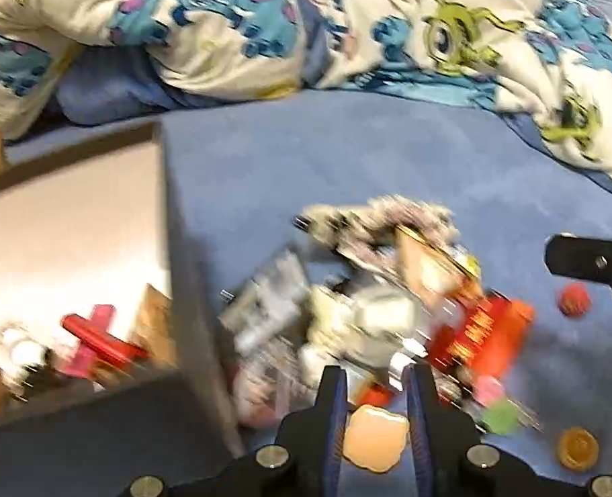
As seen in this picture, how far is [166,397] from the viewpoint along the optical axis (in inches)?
4.15

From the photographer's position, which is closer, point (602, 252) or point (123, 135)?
point (602, 252)

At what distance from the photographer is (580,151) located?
39.7cm

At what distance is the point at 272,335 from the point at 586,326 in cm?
21.8

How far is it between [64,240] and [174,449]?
216 millimetres

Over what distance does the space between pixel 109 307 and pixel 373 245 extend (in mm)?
202

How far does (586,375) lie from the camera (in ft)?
0.693

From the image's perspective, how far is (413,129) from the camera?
0.515 metres

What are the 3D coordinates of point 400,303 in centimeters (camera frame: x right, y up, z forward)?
(5.4, -3.2, 23.1)

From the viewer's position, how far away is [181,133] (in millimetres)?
555

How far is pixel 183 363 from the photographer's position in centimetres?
10.7

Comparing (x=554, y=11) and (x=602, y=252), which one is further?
(x=554, y=11)

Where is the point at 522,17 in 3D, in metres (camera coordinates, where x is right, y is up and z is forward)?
(0.358, 0.416, 0.569)

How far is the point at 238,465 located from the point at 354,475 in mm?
142

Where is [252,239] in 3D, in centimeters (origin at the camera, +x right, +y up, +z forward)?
(-4.6, 0.8, 34.8)

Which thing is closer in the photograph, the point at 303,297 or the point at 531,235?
the point at 303,297

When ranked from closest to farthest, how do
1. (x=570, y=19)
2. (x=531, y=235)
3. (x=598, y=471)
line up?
(x=598, y=471) → (x=531, y=235) → (x=570, y=19)

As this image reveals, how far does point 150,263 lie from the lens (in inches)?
12.30

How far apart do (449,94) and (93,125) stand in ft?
1.993

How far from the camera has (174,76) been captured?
592 millimetres

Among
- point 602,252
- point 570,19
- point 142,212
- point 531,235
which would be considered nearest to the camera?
point 602,252

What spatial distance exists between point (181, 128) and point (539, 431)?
0.566 m

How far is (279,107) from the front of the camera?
1.996 feet
